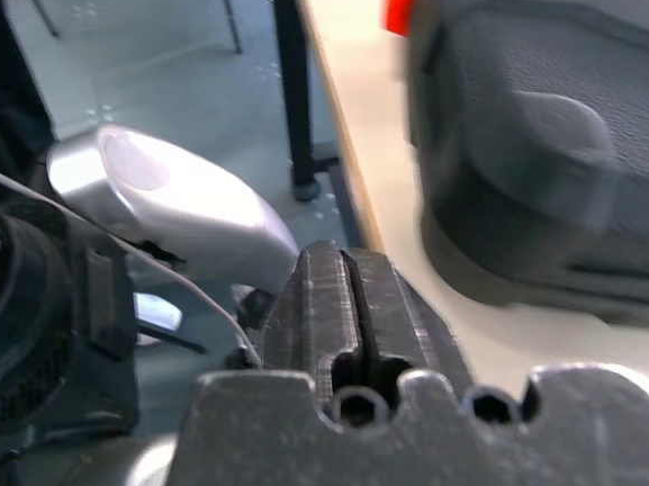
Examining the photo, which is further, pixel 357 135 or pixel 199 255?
pixel 199 255

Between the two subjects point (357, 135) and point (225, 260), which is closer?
point (357, 135)

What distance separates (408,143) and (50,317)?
0.182 meters

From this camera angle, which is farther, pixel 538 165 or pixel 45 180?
pixel 45 180

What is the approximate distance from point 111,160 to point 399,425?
325 mm

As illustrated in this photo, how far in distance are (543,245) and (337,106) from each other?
0.375ft

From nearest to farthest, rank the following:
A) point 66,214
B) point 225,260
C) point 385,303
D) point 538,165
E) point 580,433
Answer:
point 580,433
point 385,303
point 538,165
point 66,214
point 225,260

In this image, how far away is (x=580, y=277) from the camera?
110 mm

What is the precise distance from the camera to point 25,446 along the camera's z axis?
0.692 feet

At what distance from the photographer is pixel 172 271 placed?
1.306 feet

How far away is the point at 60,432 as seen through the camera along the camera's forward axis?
0.226 metres

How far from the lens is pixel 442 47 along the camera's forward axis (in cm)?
12.6

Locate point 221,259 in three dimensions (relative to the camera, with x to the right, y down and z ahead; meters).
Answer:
(-0.097, 0.015, 0.417)

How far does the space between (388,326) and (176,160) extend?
345 mm

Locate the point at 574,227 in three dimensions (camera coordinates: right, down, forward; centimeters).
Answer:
(5.2, -0.3, 9.6)

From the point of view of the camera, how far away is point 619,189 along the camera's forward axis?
95 millimetres

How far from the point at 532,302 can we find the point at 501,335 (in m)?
0.016

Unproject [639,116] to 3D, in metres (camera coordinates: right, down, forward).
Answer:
(0.073, -0.029, 0.106)

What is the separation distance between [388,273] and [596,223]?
0.048m

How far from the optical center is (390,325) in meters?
0.066

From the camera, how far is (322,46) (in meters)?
0.208

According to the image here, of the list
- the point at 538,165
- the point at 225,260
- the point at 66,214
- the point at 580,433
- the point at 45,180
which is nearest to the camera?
the point at 580,433

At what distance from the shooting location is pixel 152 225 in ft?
1.122
